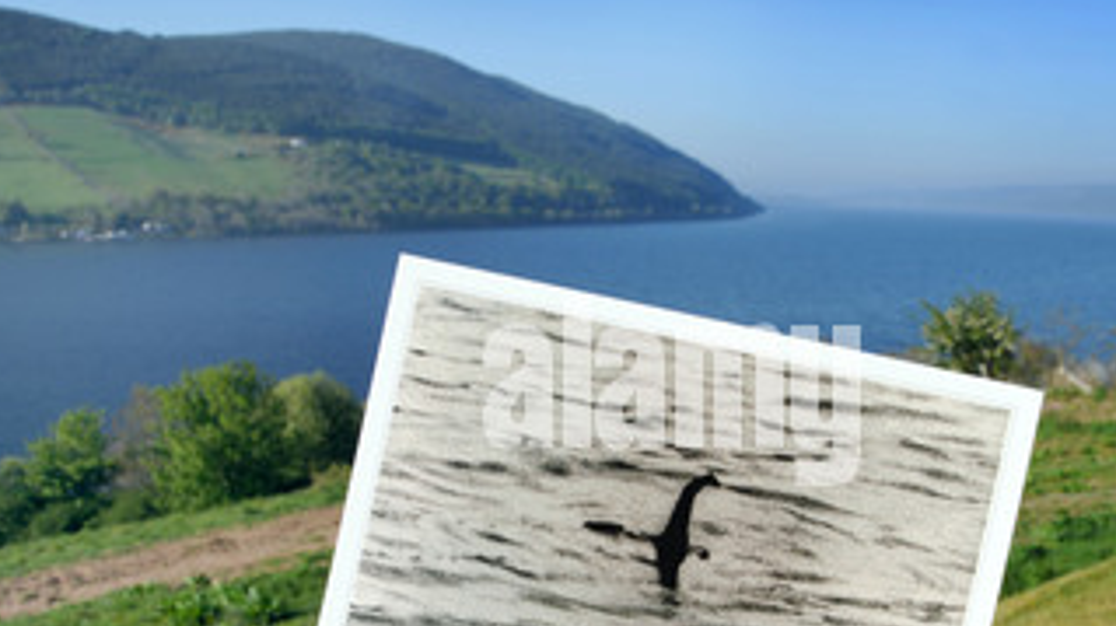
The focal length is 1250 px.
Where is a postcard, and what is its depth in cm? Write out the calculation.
Location: (662, 536)
Endpoints: (348, 501), (998, 571)
Size in pixels = sqrt((998 - 348)**2 + (571 - 501)**2) = 654 px
True size ~ 14.8 cm
Depth = focal length * true size / size in pixels = 1250 * 14.8 / 654 = 28.3 cm
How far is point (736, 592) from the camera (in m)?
0.287
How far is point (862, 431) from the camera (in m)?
0.282
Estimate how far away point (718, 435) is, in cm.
28.3
